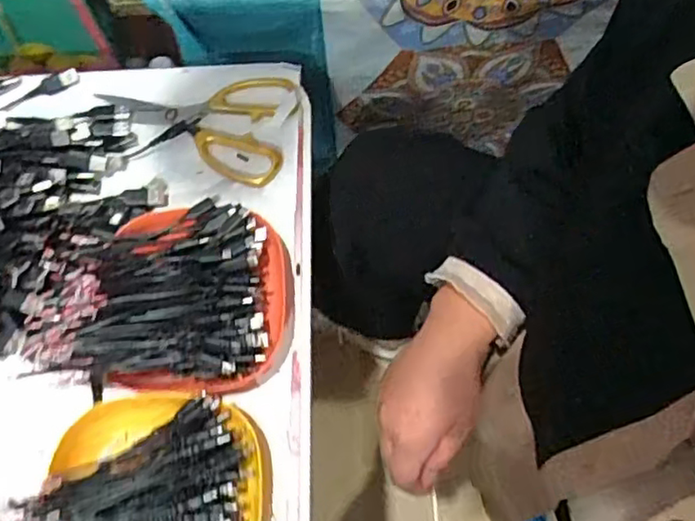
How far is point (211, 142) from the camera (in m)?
0.55
